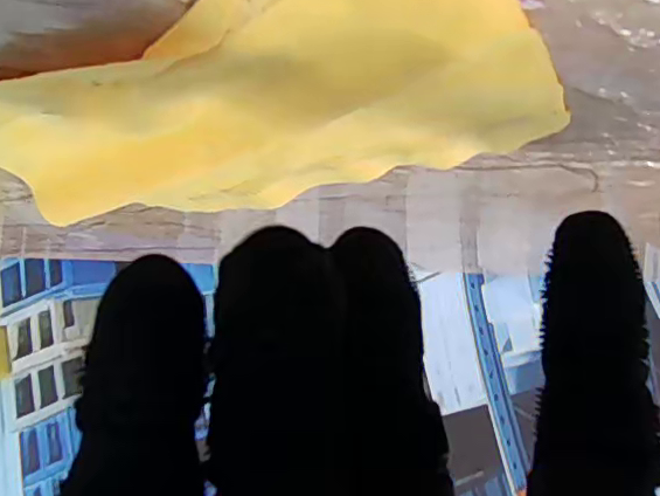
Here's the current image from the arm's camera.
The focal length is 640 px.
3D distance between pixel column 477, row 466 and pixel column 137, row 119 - 40.5cm
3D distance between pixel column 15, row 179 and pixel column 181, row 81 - 10.4cm
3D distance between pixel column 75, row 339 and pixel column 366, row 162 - 21.7cm
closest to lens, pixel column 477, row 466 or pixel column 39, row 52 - pixel column 39, row 52
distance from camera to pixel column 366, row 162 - 23.8cm
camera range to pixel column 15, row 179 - 23.8cm
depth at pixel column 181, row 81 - 16.6cm
